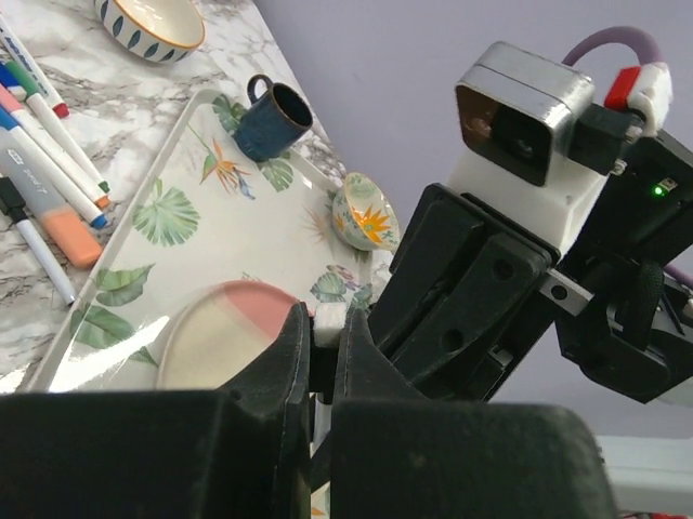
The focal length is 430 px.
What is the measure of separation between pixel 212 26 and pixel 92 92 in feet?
0.861

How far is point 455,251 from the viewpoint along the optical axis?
15.8 centimetres

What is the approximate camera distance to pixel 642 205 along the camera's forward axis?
0.640ft

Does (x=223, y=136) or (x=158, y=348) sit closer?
(x=158, y=348)

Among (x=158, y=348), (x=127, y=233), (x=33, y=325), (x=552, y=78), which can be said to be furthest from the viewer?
(x=127, y=233)

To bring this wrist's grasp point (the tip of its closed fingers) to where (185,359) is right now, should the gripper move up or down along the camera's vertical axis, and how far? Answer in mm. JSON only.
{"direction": "down", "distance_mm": 58}

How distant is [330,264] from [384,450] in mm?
523

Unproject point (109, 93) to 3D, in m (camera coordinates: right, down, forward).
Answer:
(-0.235, -0.168, 0.412)

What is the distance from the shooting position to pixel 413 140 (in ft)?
2.201

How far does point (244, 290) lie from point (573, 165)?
32.1cm

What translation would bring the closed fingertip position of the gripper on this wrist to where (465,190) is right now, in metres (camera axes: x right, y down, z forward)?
(0.054, -0.049, 0.024)

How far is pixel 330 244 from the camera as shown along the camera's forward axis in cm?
57.1

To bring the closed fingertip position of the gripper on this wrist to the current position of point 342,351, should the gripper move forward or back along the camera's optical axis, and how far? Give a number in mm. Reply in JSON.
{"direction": "back", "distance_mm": 47}

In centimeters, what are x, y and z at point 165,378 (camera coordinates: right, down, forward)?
(-14.0, 8.7, 32.0)

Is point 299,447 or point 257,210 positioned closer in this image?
point 299,447

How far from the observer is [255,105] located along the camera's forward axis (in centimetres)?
47.0

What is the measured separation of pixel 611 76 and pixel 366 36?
13.86 inches

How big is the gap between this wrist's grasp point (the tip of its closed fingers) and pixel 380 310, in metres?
0.028

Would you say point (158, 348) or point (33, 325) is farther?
point (158, 348)

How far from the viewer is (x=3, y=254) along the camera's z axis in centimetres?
28.8

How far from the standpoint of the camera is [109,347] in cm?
30.9

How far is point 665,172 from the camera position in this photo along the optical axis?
0.604ft

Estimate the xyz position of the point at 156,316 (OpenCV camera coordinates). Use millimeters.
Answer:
(-157, 42, 344)

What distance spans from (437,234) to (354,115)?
593 mm

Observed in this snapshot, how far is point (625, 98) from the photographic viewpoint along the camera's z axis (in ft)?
0.453

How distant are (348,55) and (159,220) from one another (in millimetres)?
454

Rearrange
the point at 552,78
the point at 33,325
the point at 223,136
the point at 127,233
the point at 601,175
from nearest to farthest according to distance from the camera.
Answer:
the point at 552,78, the point at 601,175, the point at 33,325, the point at 127,233, the point at 223,136
